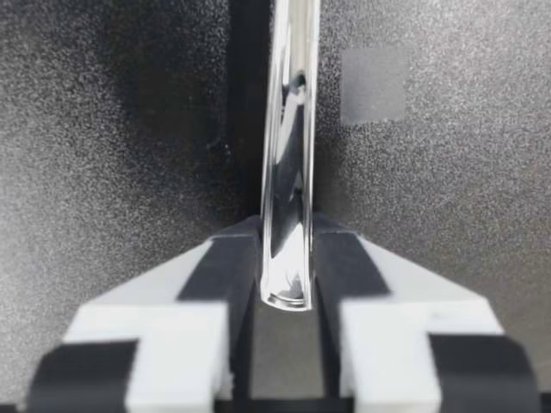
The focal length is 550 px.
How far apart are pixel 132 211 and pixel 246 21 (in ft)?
0.20

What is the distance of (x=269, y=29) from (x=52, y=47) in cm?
5.2

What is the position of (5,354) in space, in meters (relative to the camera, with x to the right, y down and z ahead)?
(-0.092, 0.048, 0.175)

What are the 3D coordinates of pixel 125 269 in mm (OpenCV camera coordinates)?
(-50, 20, 165)

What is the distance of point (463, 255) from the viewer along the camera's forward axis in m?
0.18

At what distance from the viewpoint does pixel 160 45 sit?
134 millimetres

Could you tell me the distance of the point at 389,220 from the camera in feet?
0.56

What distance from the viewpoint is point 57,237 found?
15.6 centimetres

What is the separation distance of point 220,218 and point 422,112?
6.5 centimetres

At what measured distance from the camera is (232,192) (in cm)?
15.7

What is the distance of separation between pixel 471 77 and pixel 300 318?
3.66 inches

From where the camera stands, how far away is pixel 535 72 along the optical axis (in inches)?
6.04

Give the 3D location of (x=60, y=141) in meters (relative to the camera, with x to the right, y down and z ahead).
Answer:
(-0.060, -0.016, 0.142)

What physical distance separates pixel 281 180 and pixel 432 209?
6.1 centimetres

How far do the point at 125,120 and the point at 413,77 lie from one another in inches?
3.05

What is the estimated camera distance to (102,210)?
0.504 ft

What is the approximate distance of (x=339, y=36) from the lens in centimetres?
14.0

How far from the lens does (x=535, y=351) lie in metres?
0.21
